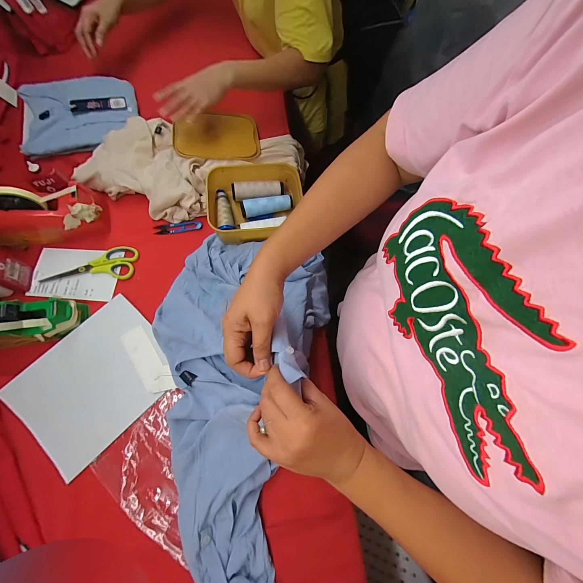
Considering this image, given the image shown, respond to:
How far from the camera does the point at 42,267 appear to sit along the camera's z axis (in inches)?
21.85

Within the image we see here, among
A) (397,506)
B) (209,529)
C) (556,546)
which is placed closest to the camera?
(556,546)

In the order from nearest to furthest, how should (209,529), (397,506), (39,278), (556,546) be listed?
(556,546) < (397,506) < (209,529) < (39,278)

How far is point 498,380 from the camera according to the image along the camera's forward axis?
0.593 ft

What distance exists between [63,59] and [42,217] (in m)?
0.532

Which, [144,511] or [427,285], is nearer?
[427,285]

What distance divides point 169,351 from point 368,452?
37.2cm

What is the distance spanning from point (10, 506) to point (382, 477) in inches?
22.68

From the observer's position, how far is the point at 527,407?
16.6cm

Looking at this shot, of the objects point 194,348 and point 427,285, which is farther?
point 194,348

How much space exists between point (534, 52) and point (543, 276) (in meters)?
0.143

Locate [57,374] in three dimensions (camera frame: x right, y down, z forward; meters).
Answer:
(-0.424, 0.150, 0.498)

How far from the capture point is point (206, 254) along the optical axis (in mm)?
566

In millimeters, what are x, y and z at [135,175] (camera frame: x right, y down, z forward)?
(-342, -255, 602)

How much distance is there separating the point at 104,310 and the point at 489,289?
1.987 feet

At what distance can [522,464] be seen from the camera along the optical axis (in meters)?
0.167

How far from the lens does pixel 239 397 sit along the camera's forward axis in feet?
1.457

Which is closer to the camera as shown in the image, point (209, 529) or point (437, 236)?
point (437, 236)

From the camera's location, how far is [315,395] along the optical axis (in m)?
0.318

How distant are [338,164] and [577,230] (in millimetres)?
258

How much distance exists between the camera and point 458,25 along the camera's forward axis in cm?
71.4

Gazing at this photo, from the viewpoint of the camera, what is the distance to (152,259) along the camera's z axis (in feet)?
1.929

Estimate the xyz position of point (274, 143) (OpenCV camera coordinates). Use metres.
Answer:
(-0.042, -0.369, 0.684)
